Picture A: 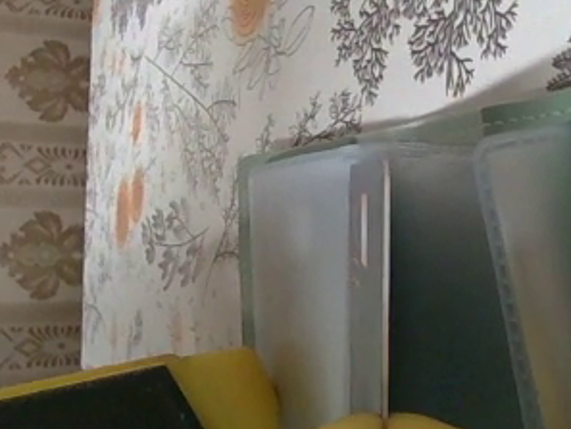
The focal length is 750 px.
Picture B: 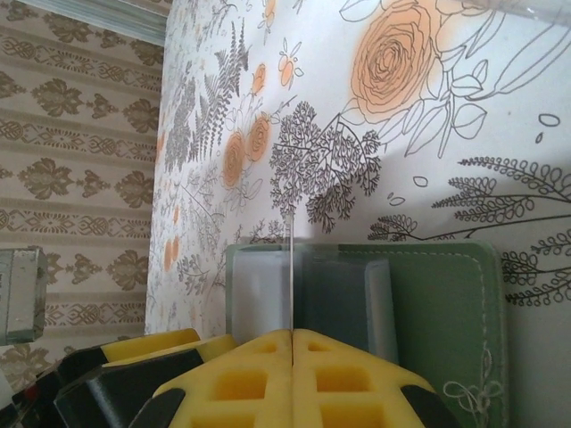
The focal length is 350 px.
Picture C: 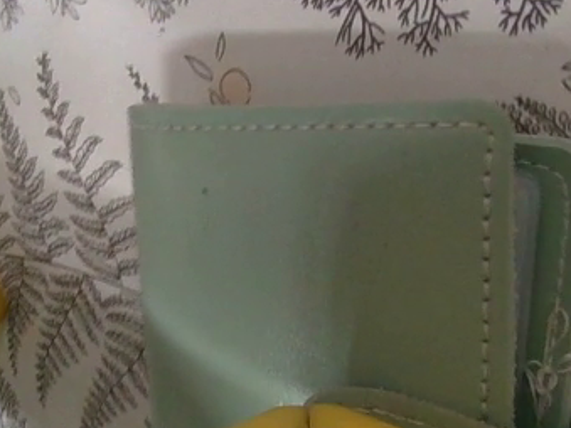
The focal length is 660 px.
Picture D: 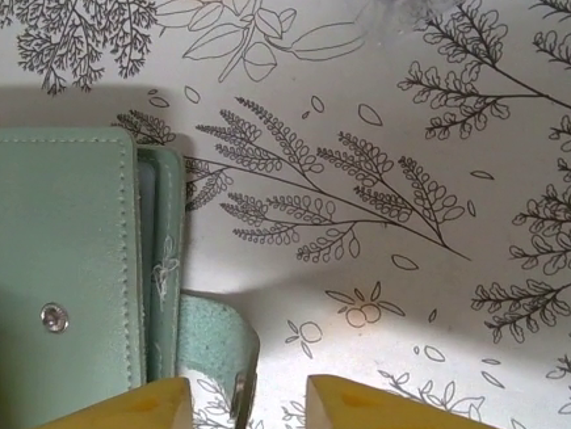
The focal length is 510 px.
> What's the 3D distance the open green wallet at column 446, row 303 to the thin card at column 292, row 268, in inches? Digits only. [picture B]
2.1
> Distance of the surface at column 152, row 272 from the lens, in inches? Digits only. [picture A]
13.6
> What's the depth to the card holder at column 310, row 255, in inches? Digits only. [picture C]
4.0
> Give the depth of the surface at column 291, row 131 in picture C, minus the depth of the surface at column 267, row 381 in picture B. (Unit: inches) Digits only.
1.2
